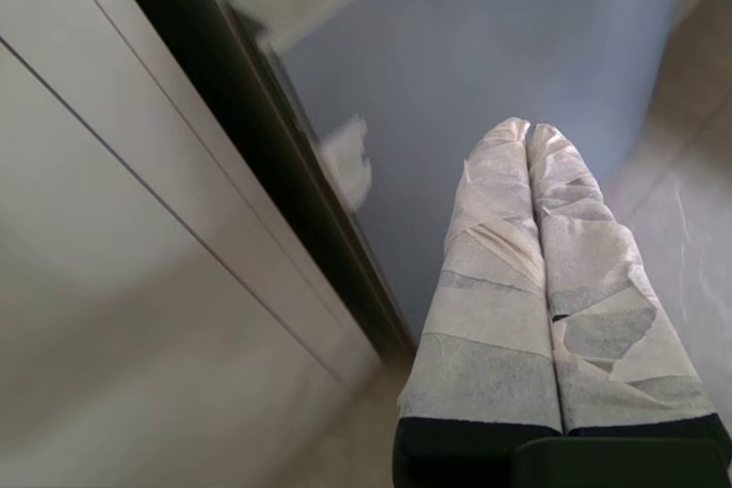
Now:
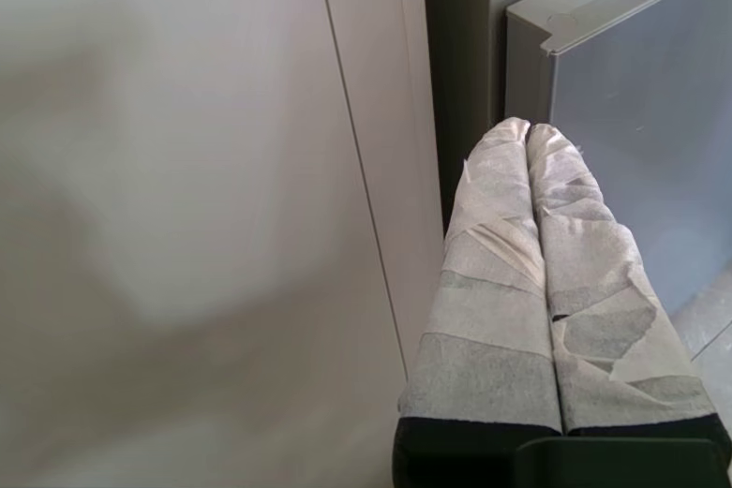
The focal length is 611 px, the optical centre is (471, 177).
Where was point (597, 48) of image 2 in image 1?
[323, 33]
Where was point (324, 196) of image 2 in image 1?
[93, 223]
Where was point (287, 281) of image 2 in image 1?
[90, 304]
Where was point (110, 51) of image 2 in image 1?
out of view
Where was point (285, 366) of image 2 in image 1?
[132, 369]
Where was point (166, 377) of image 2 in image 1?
out of view
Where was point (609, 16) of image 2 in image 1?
out of view
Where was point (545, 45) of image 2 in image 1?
[254, 47]
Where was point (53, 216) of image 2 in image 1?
out of view
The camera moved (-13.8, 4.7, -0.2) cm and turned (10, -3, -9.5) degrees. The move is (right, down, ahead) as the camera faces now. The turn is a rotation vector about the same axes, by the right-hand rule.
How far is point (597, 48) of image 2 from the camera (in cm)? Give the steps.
Same point in image 1: (323, 33)
Lens distortion: small
Corrected for the turn = (323, 33) rotated by (-10, 3, 9.5) degrees = (376, 124)
Disparity in x = 376 - 597 = -221 px
Pixels from centre = 376 - 471 = -95 px
Depth = (focal length * move right - pixels from centre * move ahead) / disparity = (611 * (-13.8) - (-95) * (-0.2)) / (-221) = (-8431.8 - 19) / (-221) = -8450.8 / (-221) = 38.2 cm
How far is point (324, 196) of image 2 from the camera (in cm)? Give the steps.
Same point in image 1: (93, 223)
Lens distortion: small
Corrected for the turn = (93, 223) rotated by (-10, 3, 9.5) degrees = (118, 268)
Disparity in x = 118 - 324 = -206 px
Pixels from centre = 118 - 471 = -353 px
Depth = (focal length * move right - pixels from centre * move ahead) / disparity = (611 * (-13.8) - (-353) * (-0.2)) / (-206) = (-8431.8 - 70.6) / (-206) = -8502.4 / (-206) = 41.3 cm
